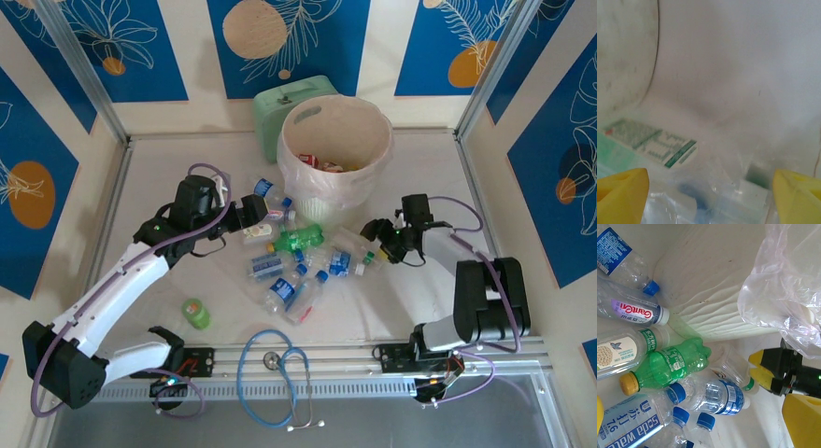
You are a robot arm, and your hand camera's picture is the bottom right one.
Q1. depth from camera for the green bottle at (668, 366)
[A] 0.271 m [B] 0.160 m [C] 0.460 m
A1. A

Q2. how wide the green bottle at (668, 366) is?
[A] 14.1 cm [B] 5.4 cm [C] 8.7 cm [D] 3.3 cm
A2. B

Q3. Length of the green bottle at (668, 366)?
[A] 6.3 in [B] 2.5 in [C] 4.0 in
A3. A

